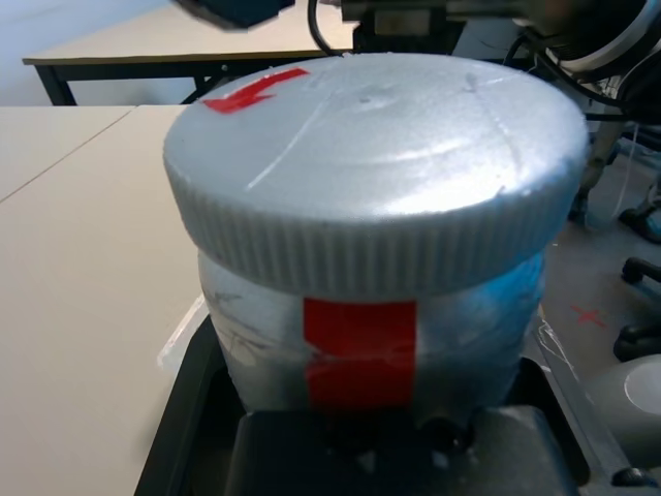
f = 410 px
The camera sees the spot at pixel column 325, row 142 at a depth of 6.0 centimetres.
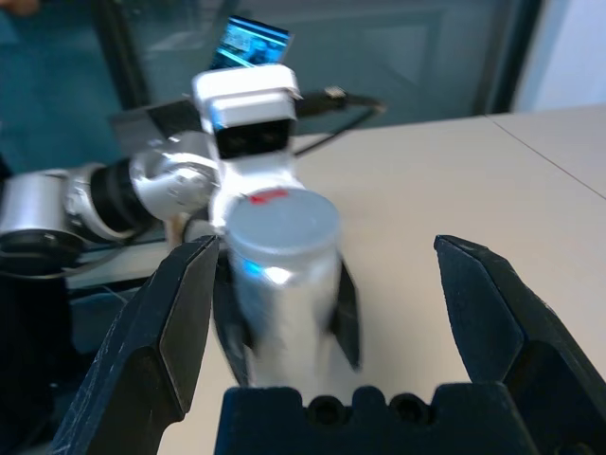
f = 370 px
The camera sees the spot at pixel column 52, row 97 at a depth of 126.7 centimetres.
